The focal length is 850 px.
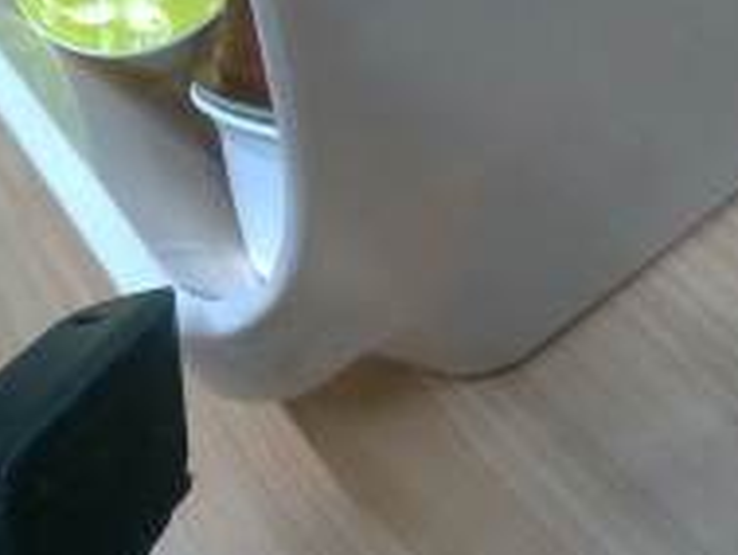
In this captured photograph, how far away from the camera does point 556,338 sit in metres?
0.161

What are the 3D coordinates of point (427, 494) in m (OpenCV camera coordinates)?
(0.010, 0.037, 0.145)

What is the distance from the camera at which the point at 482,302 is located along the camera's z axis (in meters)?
0.133

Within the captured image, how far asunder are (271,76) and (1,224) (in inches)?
5.58

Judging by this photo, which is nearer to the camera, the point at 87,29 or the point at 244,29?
the point at 244,29

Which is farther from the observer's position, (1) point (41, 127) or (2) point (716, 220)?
(2) point (716, 220)

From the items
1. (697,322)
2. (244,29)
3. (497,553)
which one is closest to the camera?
(244,29)

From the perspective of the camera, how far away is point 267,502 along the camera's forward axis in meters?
0.149

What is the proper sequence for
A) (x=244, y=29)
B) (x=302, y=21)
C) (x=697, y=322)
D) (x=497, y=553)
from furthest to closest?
(x=697, y=322), (x=497, y=553), (x=244, y=29), (x=302, y=21)

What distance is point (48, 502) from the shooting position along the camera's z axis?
6.5 cm

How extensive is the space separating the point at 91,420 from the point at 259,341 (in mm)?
34

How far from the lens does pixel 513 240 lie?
5.00 inches

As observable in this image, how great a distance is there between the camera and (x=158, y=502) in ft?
0.273

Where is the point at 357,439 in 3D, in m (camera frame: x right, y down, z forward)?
(-0.002, 0.029, 0.154)

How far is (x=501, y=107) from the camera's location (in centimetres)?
10.5

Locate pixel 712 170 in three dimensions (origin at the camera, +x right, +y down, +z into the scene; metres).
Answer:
(0.065, -0.020, 0.156)

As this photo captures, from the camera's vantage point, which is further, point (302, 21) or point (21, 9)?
point (21, 9)

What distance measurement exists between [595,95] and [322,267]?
4.7cm

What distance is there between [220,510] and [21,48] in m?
0.088

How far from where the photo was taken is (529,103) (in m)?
0.108

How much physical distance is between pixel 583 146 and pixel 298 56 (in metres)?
0.058

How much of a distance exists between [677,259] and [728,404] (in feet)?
0.111

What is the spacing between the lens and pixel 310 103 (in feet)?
0.272
